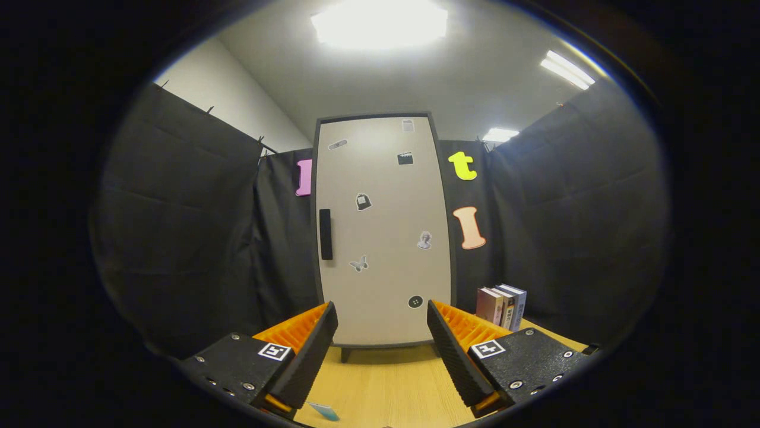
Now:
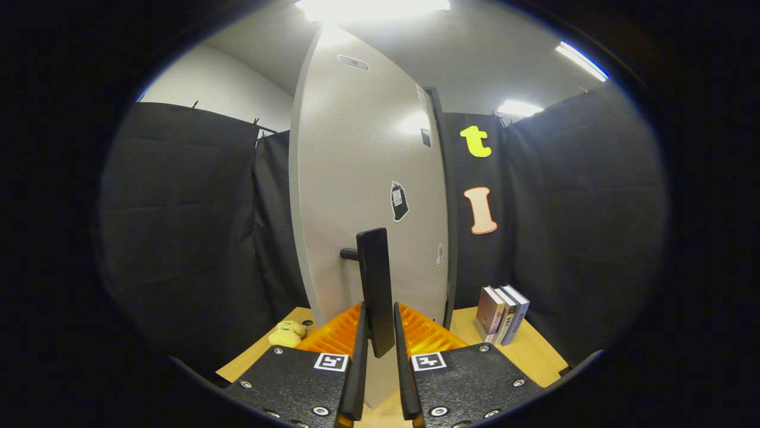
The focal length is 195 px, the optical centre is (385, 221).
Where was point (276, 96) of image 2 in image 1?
[280, 119]
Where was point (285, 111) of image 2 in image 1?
[286, 135]
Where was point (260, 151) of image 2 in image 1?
[263, 168]
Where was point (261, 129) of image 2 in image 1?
[264, 148]
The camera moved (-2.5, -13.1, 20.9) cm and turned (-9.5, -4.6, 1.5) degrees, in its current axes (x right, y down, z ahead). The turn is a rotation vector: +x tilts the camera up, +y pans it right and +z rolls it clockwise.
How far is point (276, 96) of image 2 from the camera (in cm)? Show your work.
Same point in image 1: (280, 119)
Lens distortion: too large to triangulate
Estimated depth ≈ 153.8 cm
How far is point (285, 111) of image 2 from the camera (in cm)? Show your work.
Same point in image 1: (286, 135)
Lens distortion: too large to triangulate
Estimated depth ≈ 173.3 cm
